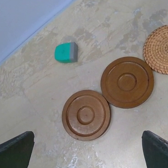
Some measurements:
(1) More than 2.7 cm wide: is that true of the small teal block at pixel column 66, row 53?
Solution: yes
